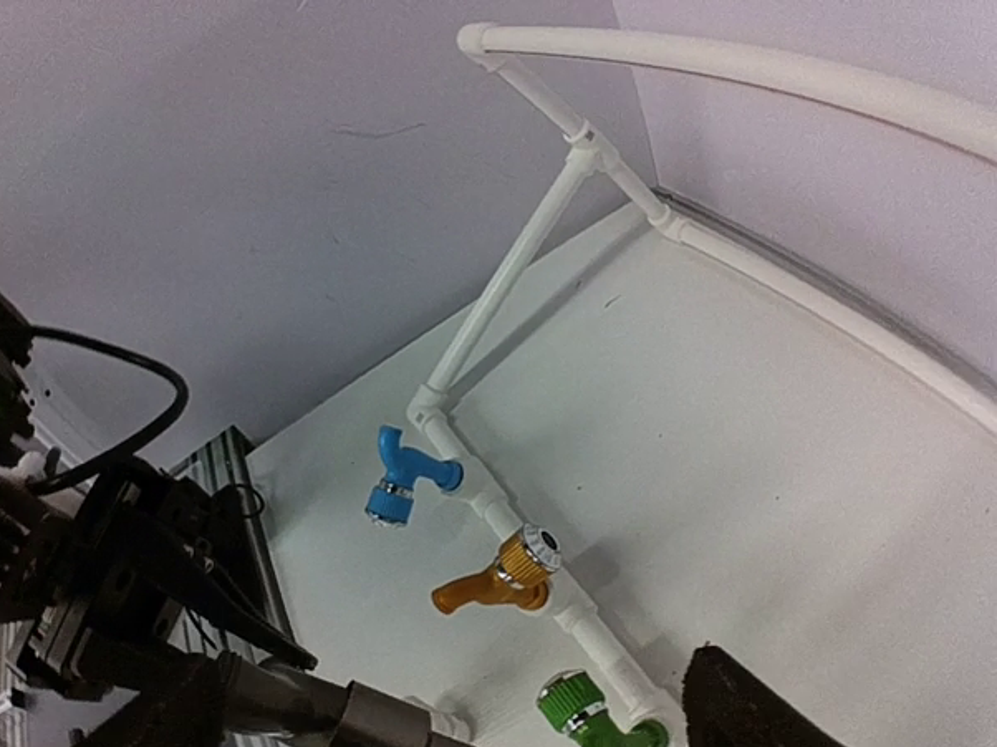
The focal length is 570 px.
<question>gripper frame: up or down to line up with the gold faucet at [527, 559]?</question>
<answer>down</answer>
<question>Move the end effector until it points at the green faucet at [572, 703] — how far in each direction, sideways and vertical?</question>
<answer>right 6.8 cm, then down 20.8 cm</answer>
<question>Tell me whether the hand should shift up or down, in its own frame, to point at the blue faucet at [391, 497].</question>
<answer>down</answer>
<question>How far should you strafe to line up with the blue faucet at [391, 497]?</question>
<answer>left 5.4 cm</answer>
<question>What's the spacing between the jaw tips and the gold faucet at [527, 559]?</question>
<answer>27.3 cm</answer>
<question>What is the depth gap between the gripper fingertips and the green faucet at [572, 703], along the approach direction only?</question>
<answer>12.8 cm</answer>
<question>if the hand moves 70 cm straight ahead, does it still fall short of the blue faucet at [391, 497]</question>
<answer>no</answer>
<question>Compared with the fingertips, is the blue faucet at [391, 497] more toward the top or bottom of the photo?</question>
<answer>top</answer>
